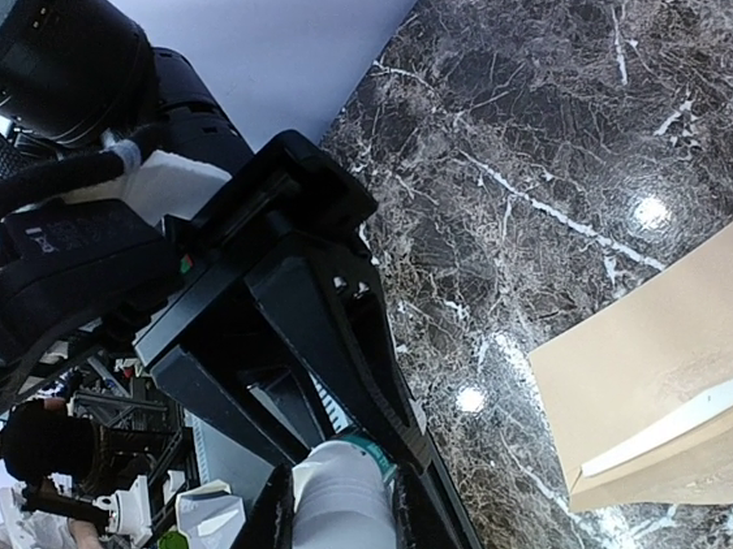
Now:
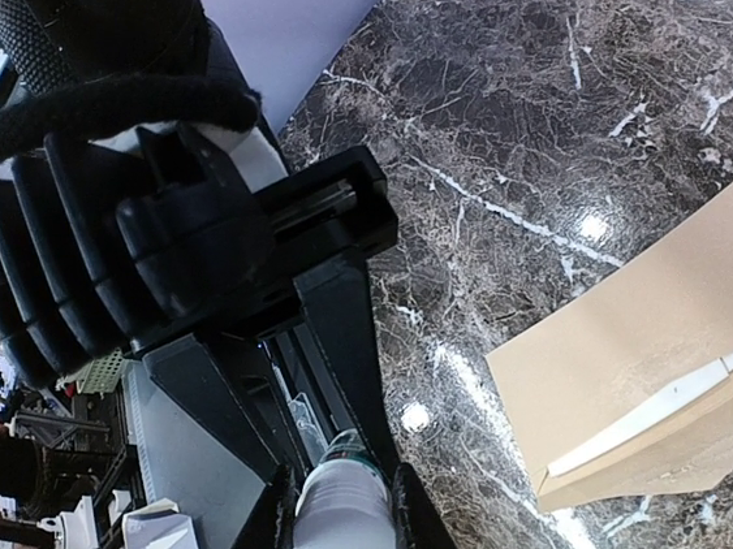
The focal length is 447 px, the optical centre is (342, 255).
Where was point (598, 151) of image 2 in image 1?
[643, 150]
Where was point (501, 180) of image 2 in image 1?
[548, 177]
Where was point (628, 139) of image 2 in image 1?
[673, 139]
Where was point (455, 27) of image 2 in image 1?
[501, 19]
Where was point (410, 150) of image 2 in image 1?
[459, 144]
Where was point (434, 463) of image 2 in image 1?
[474, 456]
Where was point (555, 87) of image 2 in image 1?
[601, 83]
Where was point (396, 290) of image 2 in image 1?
[444, 285]
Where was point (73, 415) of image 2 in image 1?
[131, 395]
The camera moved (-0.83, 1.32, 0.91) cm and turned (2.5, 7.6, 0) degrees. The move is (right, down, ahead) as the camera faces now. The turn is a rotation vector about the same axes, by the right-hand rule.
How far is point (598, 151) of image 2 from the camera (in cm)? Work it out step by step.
Match in image 1: (643, 150)
Lens distortion: too large to triangulate
Depth ~ 28.7 cm
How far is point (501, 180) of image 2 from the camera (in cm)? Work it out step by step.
Match in image 1: (548, 177)
Lens distortion: too large to triangulate
Depth ~ 34.4 cm
